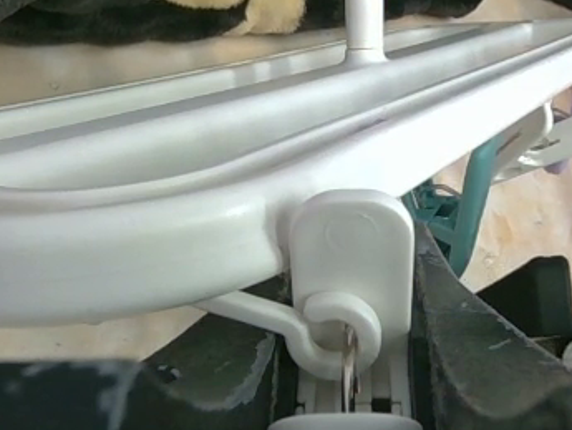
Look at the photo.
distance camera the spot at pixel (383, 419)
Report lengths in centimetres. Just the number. 8.4
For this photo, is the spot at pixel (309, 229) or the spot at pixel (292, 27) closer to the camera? spot at pixel (309, 229)
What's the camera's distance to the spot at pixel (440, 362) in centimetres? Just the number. 7.8
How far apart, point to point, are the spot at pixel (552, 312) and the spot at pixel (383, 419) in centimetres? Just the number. 14.3
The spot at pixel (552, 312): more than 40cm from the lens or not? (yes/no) no
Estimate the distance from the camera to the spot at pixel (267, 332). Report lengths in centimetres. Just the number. 9.3
